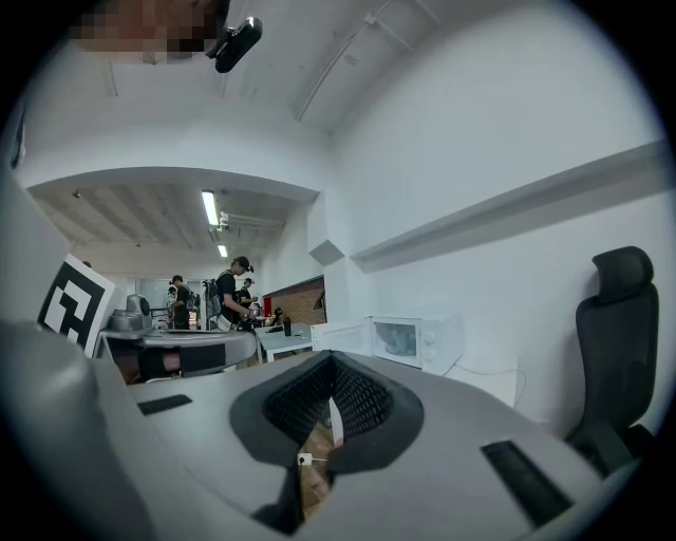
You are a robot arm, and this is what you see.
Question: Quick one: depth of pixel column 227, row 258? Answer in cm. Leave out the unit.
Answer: 503.7

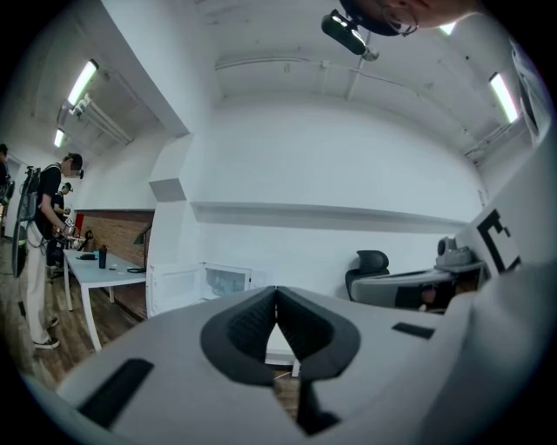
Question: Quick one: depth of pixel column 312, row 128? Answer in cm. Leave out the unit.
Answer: 108.9

